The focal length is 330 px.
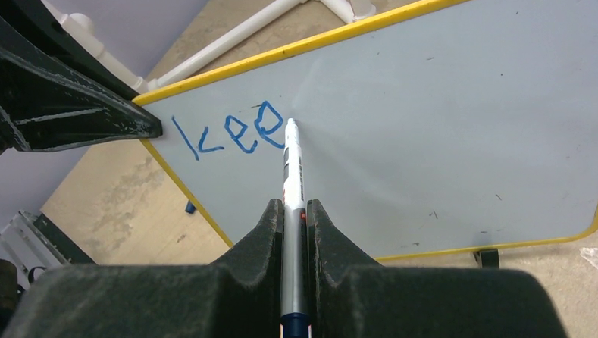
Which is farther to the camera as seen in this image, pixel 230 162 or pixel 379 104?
pixel 230 162

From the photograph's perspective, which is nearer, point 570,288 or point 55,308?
point 55,308

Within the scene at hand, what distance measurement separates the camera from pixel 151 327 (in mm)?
30

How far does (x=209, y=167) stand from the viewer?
242 millimetres

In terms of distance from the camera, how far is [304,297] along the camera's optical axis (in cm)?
9.5

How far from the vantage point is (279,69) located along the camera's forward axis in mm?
184

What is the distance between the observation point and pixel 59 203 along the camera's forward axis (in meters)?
0.578

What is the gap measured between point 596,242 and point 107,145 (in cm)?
69.7

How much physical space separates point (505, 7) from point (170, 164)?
0.738 feet

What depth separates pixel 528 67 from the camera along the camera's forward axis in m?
0.164

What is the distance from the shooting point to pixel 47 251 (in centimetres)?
51.9

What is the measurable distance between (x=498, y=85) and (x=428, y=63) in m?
0.039

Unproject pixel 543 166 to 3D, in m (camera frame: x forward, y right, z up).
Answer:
(0.201, 0.152, 0.002)

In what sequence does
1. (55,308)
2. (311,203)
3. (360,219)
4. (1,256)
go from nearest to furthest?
(55,308)
(311,203)
(360,219)
(1,256)

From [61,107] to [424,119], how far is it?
0.720ft

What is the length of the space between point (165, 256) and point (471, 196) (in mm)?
365

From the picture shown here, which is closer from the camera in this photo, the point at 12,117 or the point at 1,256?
the point at 12,117

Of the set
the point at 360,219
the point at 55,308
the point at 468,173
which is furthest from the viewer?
the point at 360,219

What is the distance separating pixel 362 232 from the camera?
0.880 feet

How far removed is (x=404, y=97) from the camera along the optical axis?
18.5cm

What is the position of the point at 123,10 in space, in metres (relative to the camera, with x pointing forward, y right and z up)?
(0.639, -0.342, 0.310)

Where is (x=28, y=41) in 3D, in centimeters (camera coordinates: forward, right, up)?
(18.9, -15.6, 7.4)

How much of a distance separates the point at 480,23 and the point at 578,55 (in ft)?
0.169
